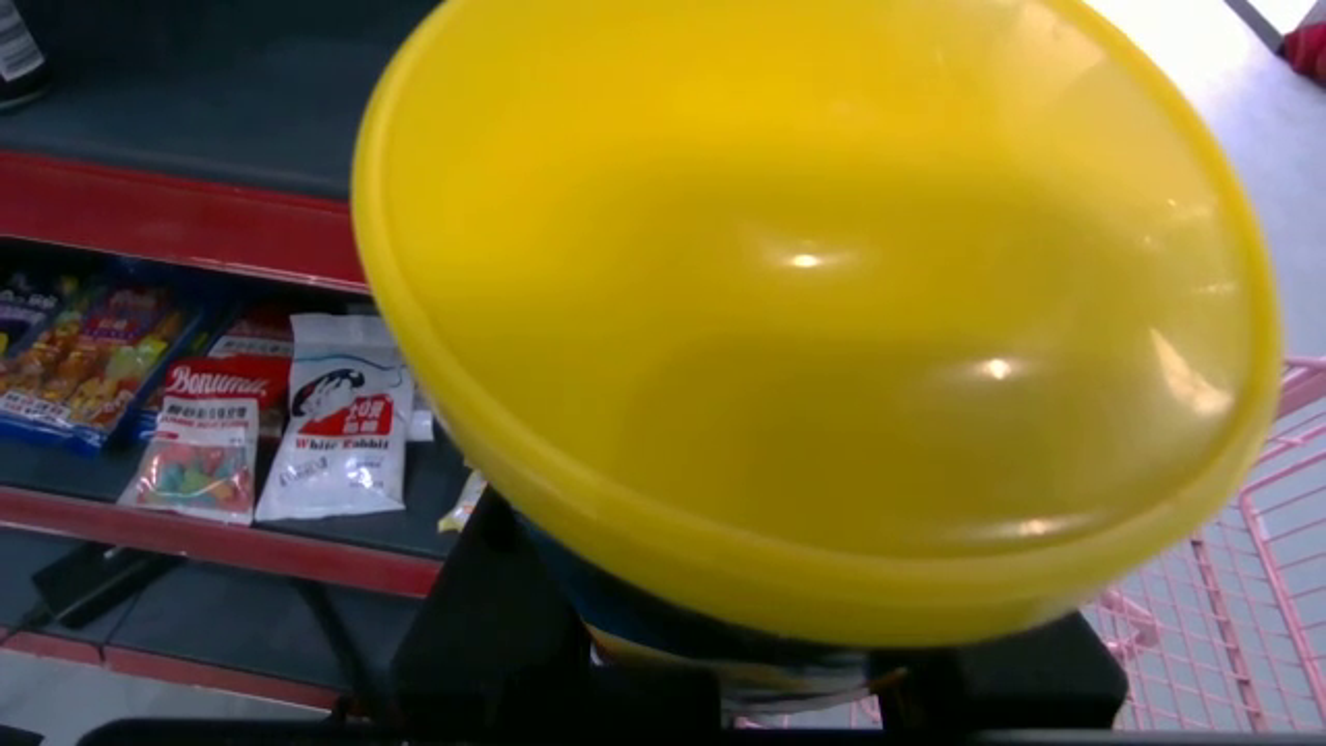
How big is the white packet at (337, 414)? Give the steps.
True span ≈ 20.5 cm
Edge pixels: (329, 515), (346, 319)
Span in pixels = √((346 − 329)² + (515 − 319)²) = 197 px
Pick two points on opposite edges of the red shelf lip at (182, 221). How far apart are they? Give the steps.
True span ≈ 4.0 cm
Edge pixels: (177, 263), (189, 179)
Span in pixels = √((189 − 177)² + (263 − 179)²) = 85 px
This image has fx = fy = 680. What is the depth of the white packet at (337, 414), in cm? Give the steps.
Depth = focal length × true span / span in pixels = 680 × 20.5 / 197 = 70.8 cm
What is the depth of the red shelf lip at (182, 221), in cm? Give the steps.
Depth = focal length × true span / span in pixels = 680 × 4.0 / 85 = 32.0 cm
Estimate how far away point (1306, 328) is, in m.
1.708
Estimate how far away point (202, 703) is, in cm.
95.9
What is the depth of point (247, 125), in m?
0.330
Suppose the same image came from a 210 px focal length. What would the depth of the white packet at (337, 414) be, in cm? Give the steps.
Depth = focal length × true span / span in pixels = 210 × 20.5 / 197 = 21.9 cm
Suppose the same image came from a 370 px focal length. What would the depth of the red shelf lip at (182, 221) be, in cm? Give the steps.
Depth = focal length × true span / span in pixels = 370 × 4.0 / 85 = 17.4 cm
